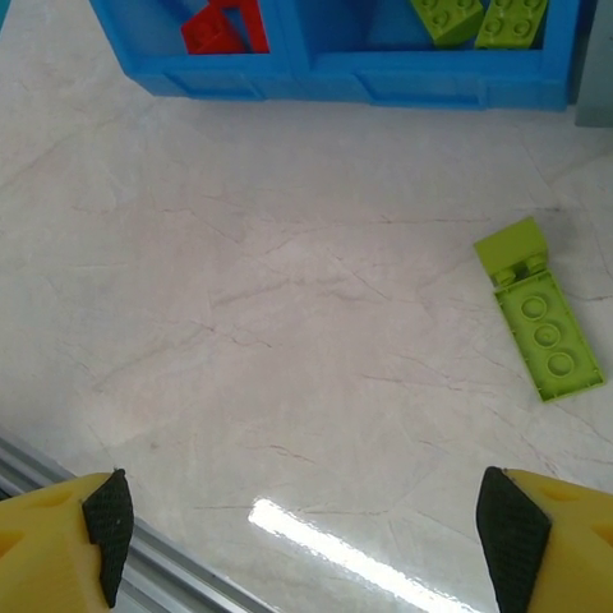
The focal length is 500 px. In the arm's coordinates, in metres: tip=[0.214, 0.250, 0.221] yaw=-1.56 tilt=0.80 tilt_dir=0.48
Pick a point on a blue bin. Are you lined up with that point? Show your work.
Blue bin: at (340, 79)
Spot straight below the gripper: (465, 451)
Error right in the image ~ -0.044 m
Error up in the image ~ 0.213 m
Image right, in the arm's axes = (cos(yaw), sin(yaw)) = (cos(-1.56), sin(-1.56)) = (0.011, -1.000)
Image up, in the arm's axes = (-sin(yaw), cos(yaw)) = (1.000, 0.011)
Move = error right * image right + error up * image up = -0.044 * (0.011, -1.000) + 0.213 * (1.000, 0.011) = (0.213, 0.046) m
New position = tip + move = (0.214, 0.250) + (0.213, 0.046) = (0.427, 0.296) m
Distance to move = sqrt(0.213**2 + 0.046**2) = 0.218 m
Lined up (within 0.02 m)? 0.218 >= 0.02, so no
